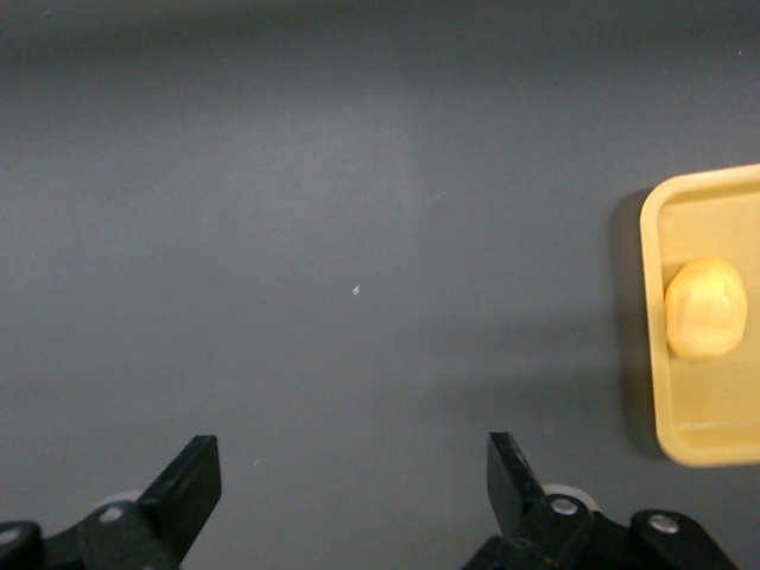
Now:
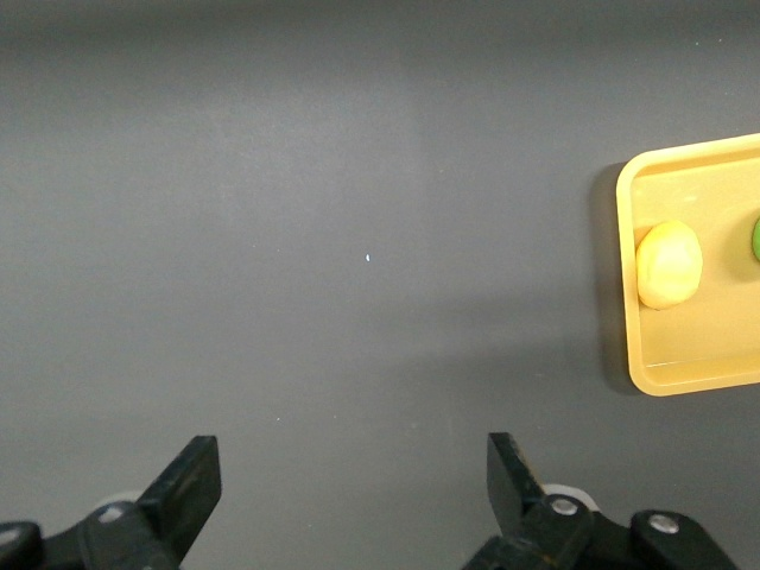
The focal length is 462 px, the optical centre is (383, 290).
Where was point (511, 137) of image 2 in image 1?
[518, 159]
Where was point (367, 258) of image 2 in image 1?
[356, 289]
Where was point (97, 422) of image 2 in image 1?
[71, 454]
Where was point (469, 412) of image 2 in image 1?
[468, 468]
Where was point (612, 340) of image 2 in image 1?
[636, 393]
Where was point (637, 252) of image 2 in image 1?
[665, 292]
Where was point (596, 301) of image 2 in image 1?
[618, 347]
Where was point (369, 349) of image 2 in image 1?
[357, 391]
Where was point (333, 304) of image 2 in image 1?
[317, 339]
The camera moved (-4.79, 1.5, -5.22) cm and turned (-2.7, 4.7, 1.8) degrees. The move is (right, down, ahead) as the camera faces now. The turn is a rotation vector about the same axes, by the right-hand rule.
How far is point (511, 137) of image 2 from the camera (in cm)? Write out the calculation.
Same point in image 1: (518, 159)
Lens distortion: small
Corrected for the turn = (518, 159) rotated by (2.7, -4.7, -1.8) degrees = (475, 134)
Disparity in x = 475 - 511 = -36 px
Pixels from centre = 475 - 383 = 92 px
Depth = (focal length * move right - pixels from centre * move ahead) / disparity = (462 * (-4.79) - 92 * (-5.22)) / (-36) = (-2212.98 - (-480.24)) / (-36) = -1732.74 / (-36) = 48.1 cm
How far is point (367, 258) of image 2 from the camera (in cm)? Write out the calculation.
Same point in image 1: (356, 289)
Lens distortion: small
Corrected for the turn = (356, 289) rotated by (2.7, -4.7, -1.8) degrees = (317, 269)
Disparity in x = 317 - 367 = -50 px
Pixels from centre = 317 - 383 = -66 px
Depth = (focal length * move right - pixels from centre * move ahead) / disparity = (462 * (-4.79) - (-66) * (-5.22)) / (-50) = (-2212.98 - 344.52) / (-50) = -2557.5 / (-50) = 51.1 cm
